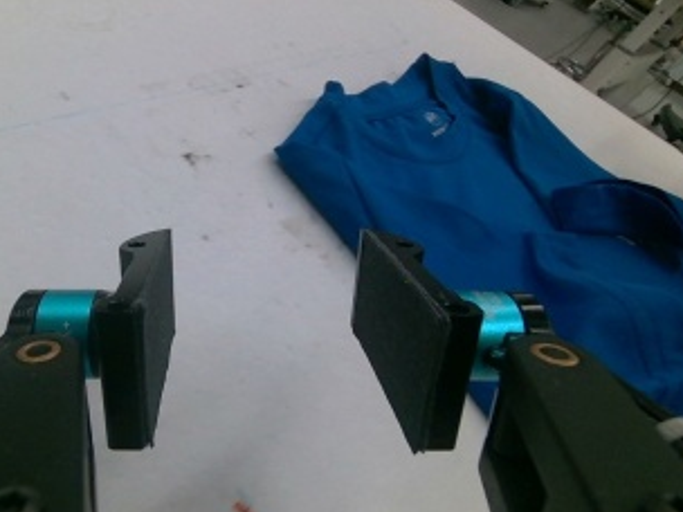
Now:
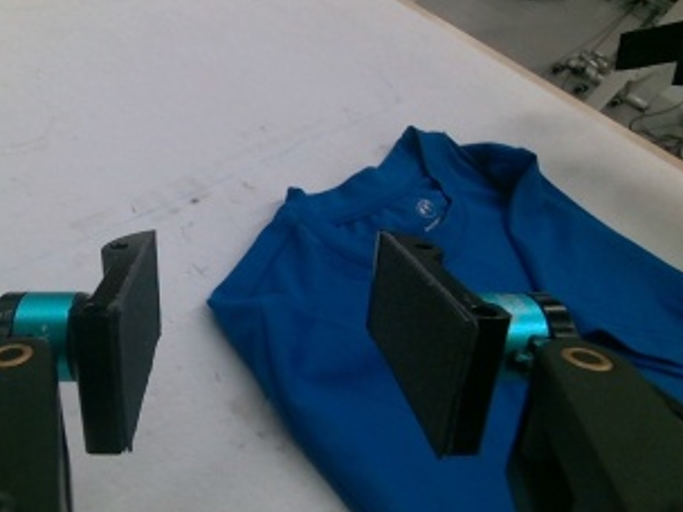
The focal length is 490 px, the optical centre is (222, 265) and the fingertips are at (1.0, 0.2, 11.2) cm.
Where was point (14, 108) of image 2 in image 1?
out of view
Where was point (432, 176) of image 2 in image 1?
[439, 98]
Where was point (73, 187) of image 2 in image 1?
[137, 61]
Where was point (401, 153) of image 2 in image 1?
[412, 76]
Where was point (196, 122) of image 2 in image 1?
[235, 30]
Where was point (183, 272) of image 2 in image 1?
[235, 134]
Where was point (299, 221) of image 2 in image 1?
[339, 107]
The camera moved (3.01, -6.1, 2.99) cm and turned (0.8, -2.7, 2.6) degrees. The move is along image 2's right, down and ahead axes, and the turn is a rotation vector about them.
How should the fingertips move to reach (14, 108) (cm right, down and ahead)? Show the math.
In image 1: out of view, so can't triangulate
Estimated depth ≈ 23.4 cm
Right of the camera = (x − centre x) × depth ÷ focal length = (14 − 222) × 23.4 ÷ 490 = -9.9 cm
Down from the camera = (y − centre y) × depth ÷ focal length = (108 − 265) × 23.4 ÷ 490 = -7.5 cm
From the fingertips = (right, down, depth) − fingertips = (-9.9, -7.5, 23.4) − (1.0, 0.2, 11.2) = (-10.9, -7.7, 12.2) cm
Would closing now pinch that exact spot? no
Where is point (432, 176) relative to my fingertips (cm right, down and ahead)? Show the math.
In image 1: (439, 98)
Lens distortion: small
Corrected for the turn = (439, 98) rotated by (-0.8, 2.7, -2.6) degrees = (458, 92)
Shift in y = 92 − 176 = -84 px
Pixels from centre = 92 − 265 = -173 px
Depth = (focal length × move down − pixels from centre × move ahead) ÷ shift = (490 × (-6.1) − (-173) × 2.99) ÷ (-84) = (-2989 − (-517.27)) ÷ (-84) = -2471.73 ÷ (-84) = 29.4 cm
Right of the camera = (x − centre x) × depth ÷ focal length = (432 − 222) × 29.4 ÷ 490 = 12.6 cm
Down from the camera = (y − centre y) × depth ÷ focal length = (176 − 265) × 29.4 ÷ 490 = -5.3 cm
From the fingertips = (right, down, depth) − fingertips = (12.6, -5.3, 29.4) − (1.0, 0.2, 11.2) = (11.6, -5.5, 18.2) cm
Would closing now pinch that exact spot? no
